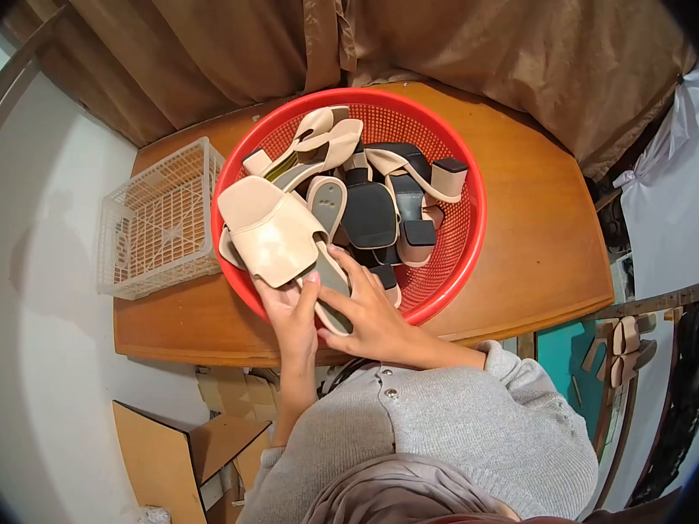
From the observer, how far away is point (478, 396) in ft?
0.671

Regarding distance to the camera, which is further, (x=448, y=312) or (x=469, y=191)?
(x=448, y=312)

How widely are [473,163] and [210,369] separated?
4.509 feet

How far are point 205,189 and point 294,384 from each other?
454mm

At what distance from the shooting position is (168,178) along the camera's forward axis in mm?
611

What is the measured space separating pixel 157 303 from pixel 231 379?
2.273ft

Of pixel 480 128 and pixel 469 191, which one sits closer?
pixel 469 191

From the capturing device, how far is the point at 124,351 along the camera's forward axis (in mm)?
577

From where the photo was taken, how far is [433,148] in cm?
47.2

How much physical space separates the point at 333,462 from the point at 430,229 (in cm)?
33.3

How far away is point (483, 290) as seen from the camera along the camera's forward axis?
0.545 metres

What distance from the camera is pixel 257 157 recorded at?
17.20 inches

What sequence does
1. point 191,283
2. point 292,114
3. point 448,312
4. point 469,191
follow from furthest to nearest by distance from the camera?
1. point 191,283
2. point 448,312
3. point 292,114
4. point 469,191

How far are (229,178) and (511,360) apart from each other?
1.778ft

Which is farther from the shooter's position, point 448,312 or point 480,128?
point 480,128

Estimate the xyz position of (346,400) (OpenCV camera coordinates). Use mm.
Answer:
(-2, 134, 236)

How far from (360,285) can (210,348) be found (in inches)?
18.73

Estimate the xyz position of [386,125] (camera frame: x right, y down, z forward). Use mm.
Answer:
(80, -286, 510)

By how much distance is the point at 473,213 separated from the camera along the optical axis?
1.287 ft

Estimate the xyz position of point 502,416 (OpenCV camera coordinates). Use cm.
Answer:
(13.6, 13.6, 18.0)

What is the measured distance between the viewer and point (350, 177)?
1.665 feet

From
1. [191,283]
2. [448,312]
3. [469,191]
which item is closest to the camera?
[469,191]

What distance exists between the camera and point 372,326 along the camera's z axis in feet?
0.955
